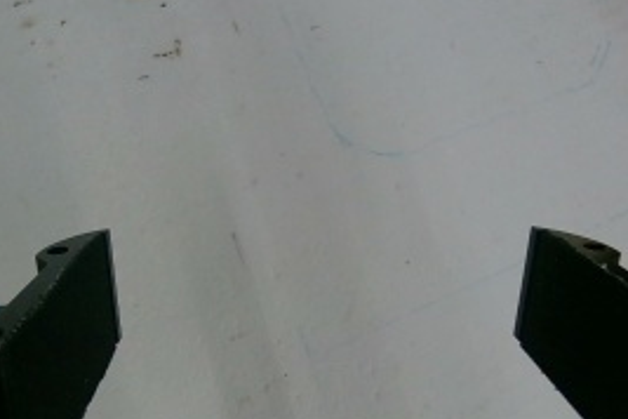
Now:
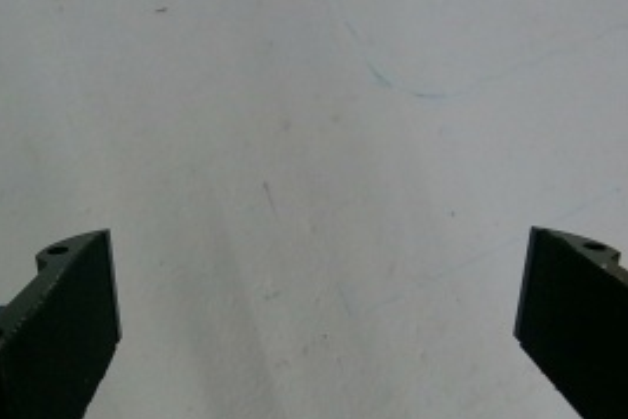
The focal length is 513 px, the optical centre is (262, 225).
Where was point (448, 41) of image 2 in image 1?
[405, 104]
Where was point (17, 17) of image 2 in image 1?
[15, 84]
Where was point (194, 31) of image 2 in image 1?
[172, 96]
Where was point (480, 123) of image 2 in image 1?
[435, 179]
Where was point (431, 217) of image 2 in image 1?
[387, 266]
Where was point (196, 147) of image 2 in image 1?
[171, 200]
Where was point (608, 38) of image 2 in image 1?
[555, 101]
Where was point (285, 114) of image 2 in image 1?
[254, 170]
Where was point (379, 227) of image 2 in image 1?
[338, 274]
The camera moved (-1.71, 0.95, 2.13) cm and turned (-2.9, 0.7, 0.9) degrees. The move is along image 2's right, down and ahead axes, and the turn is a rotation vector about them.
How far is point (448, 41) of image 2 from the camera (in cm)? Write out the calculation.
In image 1: (405, 104)
Lens distortion: small
Without the rotation = (405, 104) rotated by (2.9, -0.7, -0.9) degrees = (398, 74)
Parallax in x = 398 - 448 = -50 px
Pixels from centre = 398 - 262 = 136 px
Depth = (focal length · move right - pixels from centre · move ahead) / parallax = (513 · (-1.71) - 136 · 2.13) / (-50) = (-877.23 - 289.68) / (-50) = -1166.91 / (-50) = 23.3 cm
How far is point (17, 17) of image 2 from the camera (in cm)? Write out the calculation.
In image 1: (15, 84)
Lens distortion: small
Without the rotation = (15, 84) rotated by (2.9, -0.7, -0.9) degrees = (1, 59)
Parallax in y = 59 - 17 = 42 px
Pixels from centre = 59 - 225 = -166 px
Depth = (focal length · move down - pixels from centre · move ahead) / parallax = (513 · 0.95 - (-166) · 2.13) / 42 = (487.35 - (-353.58)) / 42 = 840.93 / 42 = 20.0 cm
